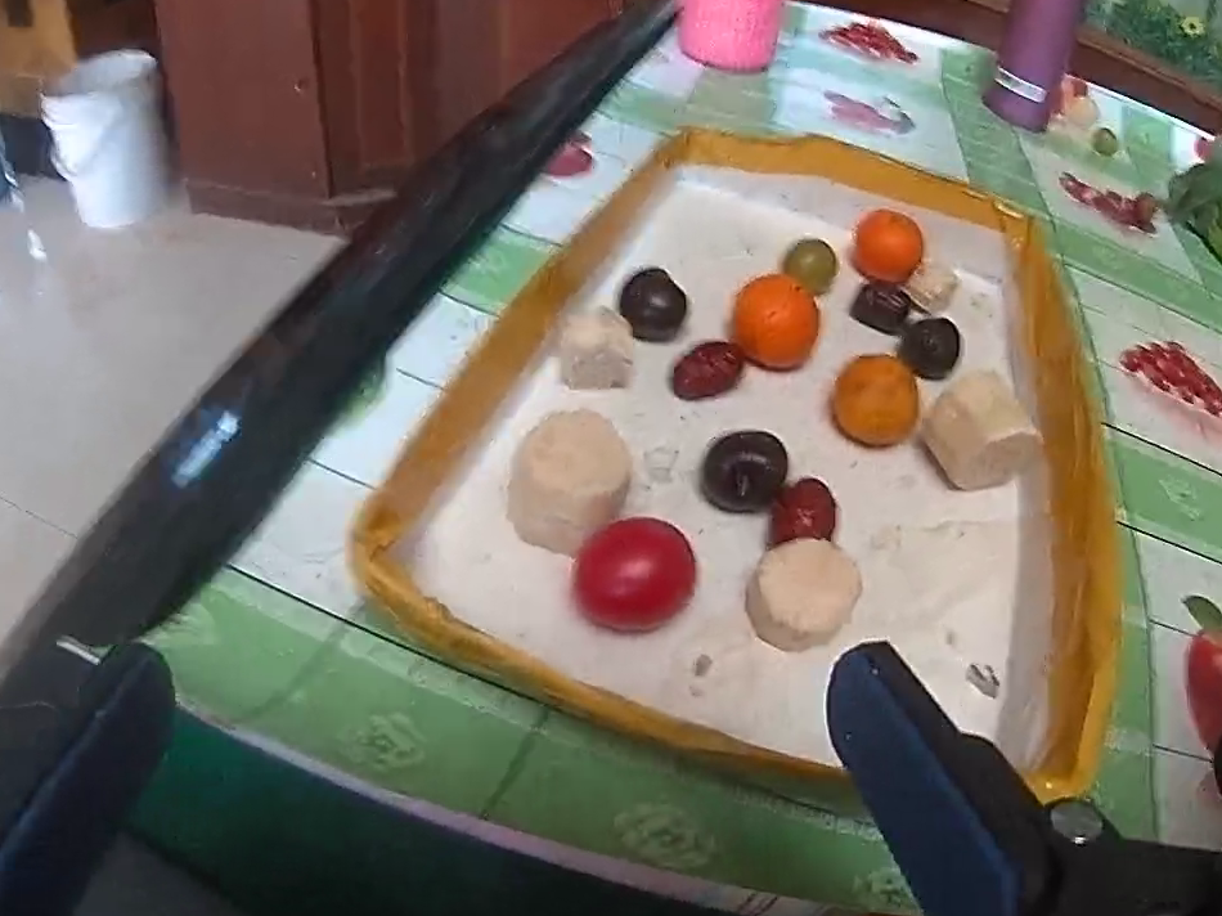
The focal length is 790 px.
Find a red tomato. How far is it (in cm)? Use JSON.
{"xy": [634, 575], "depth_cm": 18.9}
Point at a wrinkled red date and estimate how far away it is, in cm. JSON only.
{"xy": [713, 366], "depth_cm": 26.4}
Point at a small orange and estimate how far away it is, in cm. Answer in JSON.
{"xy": [777, 319], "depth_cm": 26.6}
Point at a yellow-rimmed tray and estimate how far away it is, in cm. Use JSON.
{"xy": [998, 587], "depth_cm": 20.9}
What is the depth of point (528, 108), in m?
0.43
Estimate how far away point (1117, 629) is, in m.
0.14
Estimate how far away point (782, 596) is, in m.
0.19
